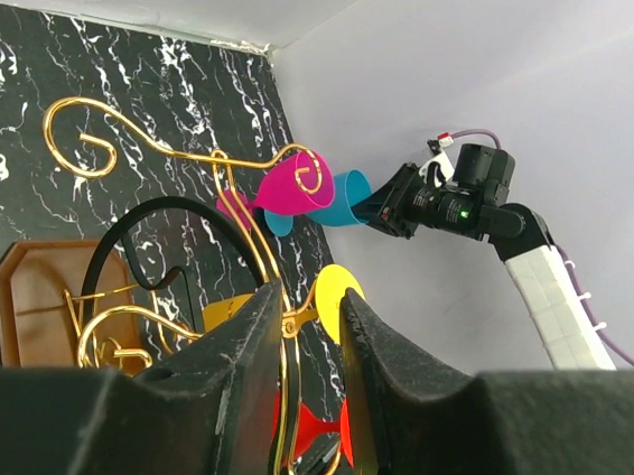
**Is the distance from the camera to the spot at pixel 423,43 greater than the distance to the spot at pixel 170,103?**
yes

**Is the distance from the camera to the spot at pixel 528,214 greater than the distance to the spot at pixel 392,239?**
no

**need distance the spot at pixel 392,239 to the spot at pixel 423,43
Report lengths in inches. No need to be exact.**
My estimate is 14 inches.

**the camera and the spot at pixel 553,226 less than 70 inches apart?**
yes

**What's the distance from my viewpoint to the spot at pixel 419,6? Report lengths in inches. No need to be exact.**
The depth is 30 inches.

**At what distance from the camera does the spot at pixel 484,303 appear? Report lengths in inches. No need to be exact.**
The camera is 30 inches from the spot at pixel 484,303.

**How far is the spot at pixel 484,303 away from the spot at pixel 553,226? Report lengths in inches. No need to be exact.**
I get 7 inches.

